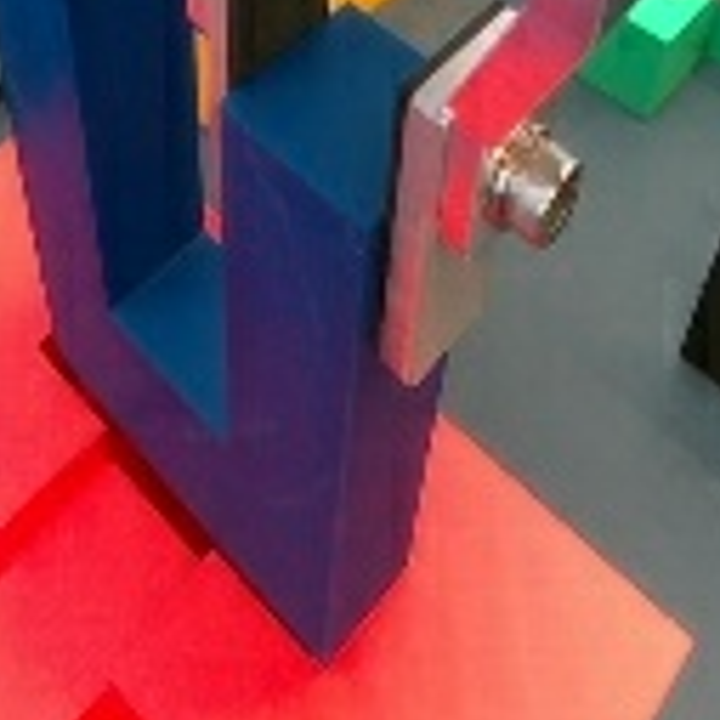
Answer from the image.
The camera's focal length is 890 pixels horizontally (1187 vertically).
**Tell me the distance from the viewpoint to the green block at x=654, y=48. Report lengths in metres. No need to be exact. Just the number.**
0.39

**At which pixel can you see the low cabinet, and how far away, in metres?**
Can't see any low cabinet

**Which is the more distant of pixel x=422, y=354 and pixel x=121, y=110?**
pixel x=121, y=110

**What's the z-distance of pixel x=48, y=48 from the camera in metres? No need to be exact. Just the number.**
0.17

